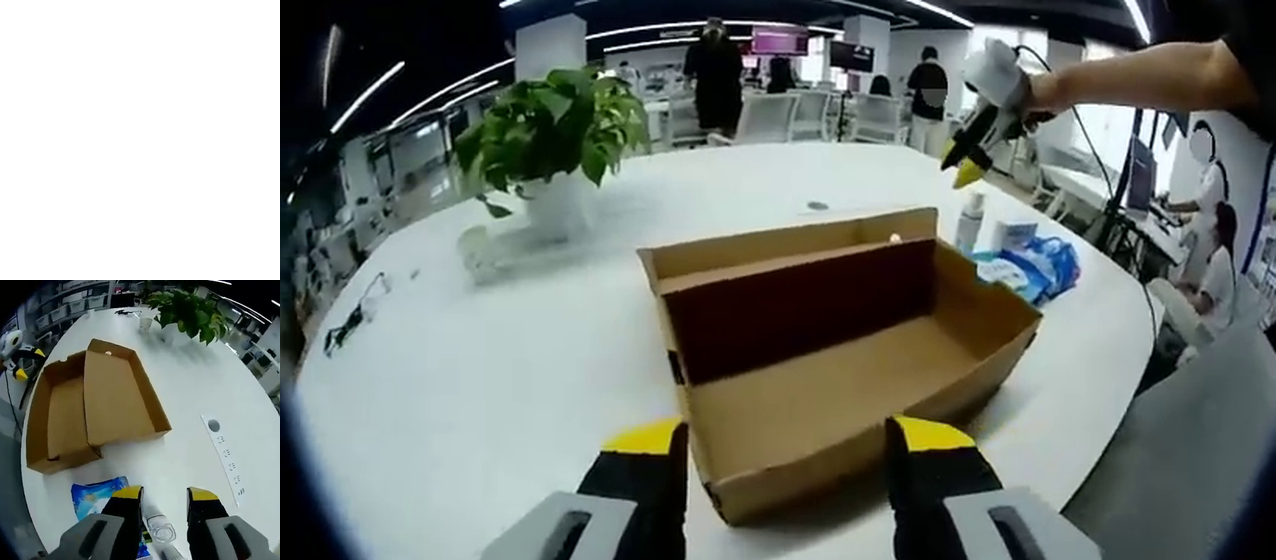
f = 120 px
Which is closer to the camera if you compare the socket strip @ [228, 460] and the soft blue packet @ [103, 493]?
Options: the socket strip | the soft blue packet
the soft blue packet

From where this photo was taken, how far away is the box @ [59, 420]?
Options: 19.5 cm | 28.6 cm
28.6 cm

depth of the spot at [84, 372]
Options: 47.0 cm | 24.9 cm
24.9 cm

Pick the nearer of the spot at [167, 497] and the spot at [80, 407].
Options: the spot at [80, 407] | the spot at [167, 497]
the spot at [167, 497]

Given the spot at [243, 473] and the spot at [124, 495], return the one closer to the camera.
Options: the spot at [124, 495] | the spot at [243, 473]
the spot at [124, 495]

